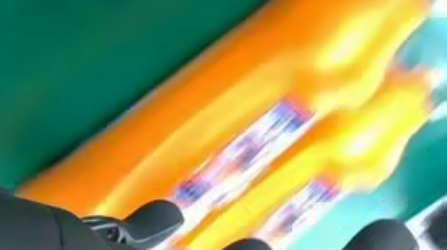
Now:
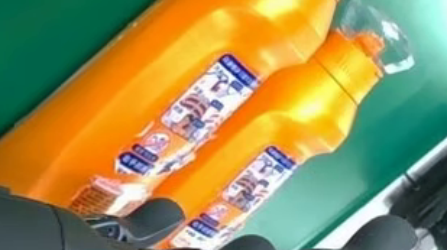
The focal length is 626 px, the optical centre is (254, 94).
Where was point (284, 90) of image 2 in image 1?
[335, 128]
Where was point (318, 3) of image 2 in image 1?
[378, 48]
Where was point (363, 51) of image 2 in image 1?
[416, 88]
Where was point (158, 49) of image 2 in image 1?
[221, 88]
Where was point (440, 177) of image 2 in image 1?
out of view
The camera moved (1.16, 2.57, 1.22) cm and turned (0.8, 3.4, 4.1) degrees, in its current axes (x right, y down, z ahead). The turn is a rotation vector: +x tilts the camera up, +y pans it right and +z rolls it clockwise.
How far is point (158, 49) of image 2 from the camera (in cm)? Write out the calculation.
Match in image 1: (221, 88)
Lens distortion: small
With the camera's turn undone = (221, 88) rotated by (-0.8, -3.4, -4.1) degrees = (184, 100)
Parallax in y = 100 - 49 = 51 px
Pixels from centre = 100 - 94 = 6 px
Depth = (focal length · move down - pixels from centre · move ahead) / parallax = (626 · 2.57 - 6 · 1.22) / 51 = (1608.82 - 7.32) / 51 = 1601.5 / 51 = 31.4 cm
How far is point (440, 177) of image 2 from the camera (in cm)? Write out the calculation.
Match in image 1: out of view, so can't triangulate
Estimated depth ≈ 79.8 cm
